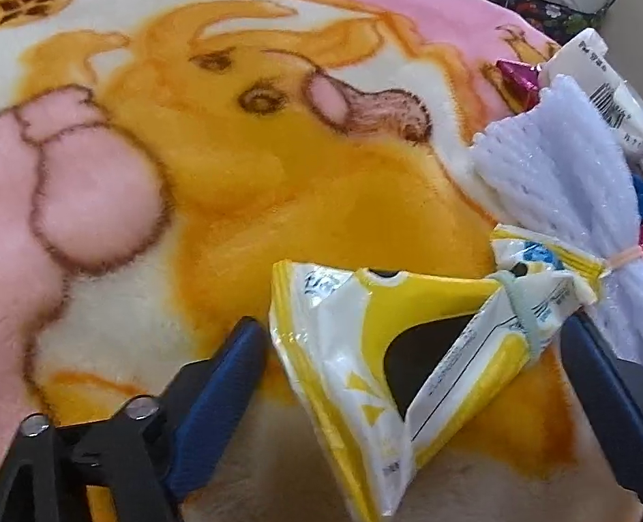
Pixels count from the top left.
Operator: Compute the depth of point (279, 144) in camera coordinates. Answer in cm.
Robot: 17.4
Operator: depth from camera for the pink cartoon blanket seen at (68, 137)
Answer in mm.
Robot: 161
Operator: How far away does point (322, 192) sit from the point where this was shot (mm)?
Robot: 153
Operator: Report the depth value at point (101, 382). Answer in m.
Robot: 0.106
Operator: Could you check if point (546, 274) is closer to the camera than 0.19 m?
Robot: yes
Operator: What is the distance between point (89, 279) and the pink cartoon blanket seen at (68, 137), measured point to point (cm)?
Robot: 8.3
